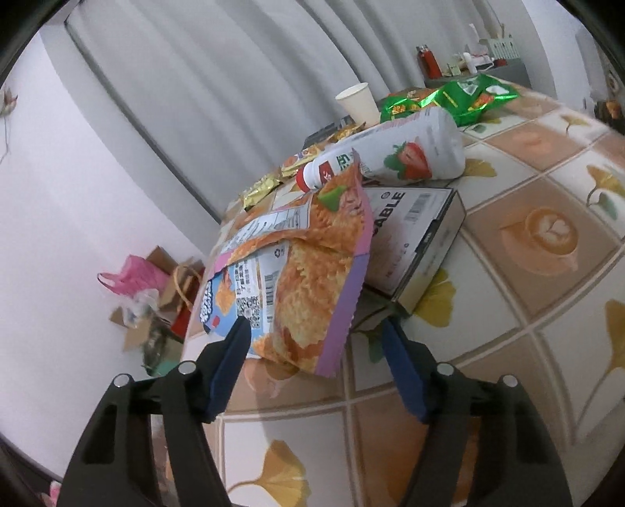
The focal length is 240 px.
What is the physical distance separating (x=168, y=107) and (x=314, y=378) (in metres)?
1.34

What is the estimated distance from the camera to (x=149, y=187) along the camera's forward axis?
0.88m

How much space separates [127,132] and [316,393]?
1412mm

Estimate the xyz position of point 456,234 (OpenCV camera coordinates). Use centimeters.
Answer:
(9.8, -2.0, 14.2)

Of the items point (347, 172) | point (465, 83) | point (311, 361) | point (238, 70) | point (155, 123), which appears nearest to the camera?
point (311, 361)

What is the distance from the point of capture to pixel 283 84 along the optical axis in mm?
860

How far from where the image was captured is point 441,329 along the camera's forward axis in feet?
0.36

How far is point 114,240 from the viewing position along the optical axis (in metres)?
0.94

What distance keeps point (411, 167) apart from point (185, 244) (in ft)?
3.62

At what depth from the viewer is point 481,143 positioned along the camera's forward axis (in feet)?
0.62

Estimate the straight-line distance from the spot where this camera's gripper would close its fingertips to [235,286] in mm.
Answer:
75

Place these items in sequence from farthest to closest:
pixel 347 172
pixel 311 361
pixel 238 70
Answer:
pixel 238 70, pixel 347 172, pixel 311 361

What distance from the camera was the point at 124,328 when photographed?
3.226 ft

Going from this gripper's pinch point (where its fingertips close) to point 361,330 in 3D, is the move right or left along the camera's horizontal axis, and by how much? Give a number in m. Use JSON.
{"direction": "right", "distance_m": 0.030}

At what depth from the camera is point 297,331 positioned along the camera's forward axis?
0.10m

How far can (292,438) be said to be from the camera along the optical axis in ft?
0.36

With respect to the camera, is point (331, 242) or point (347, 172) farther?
point (347, 172)

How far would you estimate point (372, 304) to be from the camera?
0.488 feet

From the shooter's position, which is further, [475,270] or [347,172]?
[347,172]

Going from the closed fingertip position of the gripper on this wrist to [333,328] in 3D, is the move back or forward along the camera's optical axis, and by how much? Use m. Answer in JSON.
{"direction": "back", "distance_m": 0.034}

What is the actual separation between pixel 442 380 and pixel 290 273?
0.09 m

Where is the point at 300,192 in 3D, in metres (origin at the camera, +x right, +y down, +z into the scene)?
(-0.019, -0.111, 0.365)

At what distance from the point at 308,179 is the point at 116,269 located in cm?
132.0

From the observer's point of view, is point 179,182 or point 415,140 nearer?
point 415,140

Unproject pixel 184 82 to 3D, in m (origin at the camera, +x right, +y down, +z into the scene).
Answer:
(-0.620, -0.873, 0.785)

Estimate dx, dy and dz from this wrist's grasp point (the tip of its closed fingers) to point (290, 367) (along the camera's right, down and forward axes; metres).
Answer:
(-0.014, 0.034, 0.018)

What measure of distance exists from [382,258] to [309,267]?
4.2cm
